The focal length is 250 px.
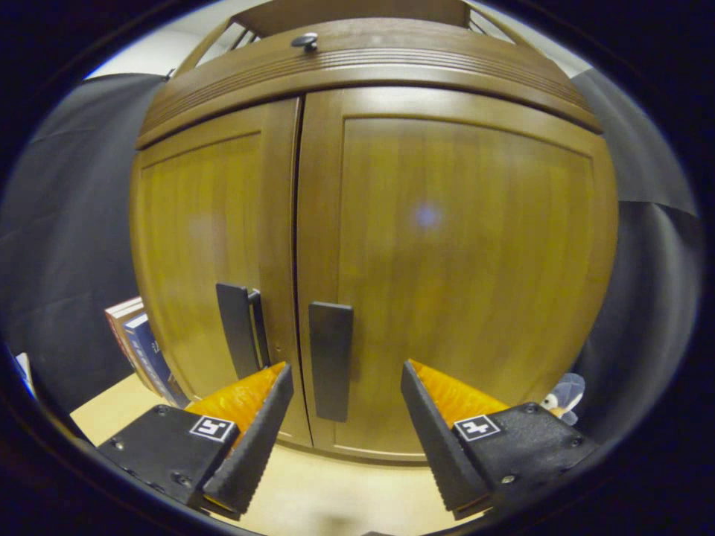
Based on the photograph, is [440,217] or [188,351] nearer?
[440,217]

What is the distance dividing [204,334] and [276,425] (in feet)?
0.672

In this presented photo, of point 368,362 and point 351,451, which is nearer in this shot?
point 368,362

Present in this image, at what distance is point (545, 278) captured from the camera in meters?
0.142

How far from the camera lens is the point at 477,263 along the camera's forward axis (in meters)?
0.153

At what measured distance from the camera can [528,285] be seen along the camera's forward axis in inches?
5.77

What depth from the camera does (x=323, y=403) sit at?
0.186 m

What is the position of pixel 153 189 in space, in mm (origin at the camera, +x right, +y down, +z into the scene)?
(-244, -111, 191)

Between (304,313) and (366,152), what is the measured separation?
152mm

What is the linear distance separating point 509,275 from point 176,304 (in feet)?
1.157

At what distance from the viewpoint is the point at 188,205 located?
18.9 centimetres

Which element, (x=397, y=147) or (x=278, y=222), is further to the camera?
(x=278, y=222)

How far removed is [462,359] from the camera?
0.175m

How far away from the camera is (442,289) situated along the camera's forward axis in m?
0.163

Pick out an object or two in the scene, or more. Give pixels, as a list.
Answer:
- penguin toy (564, 394)

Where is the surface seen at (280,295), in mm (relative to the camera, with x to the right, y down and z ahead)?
(-66, 27, 194)

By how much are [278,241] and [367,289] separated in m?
0.082

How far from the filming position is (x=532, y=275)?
0.472ft
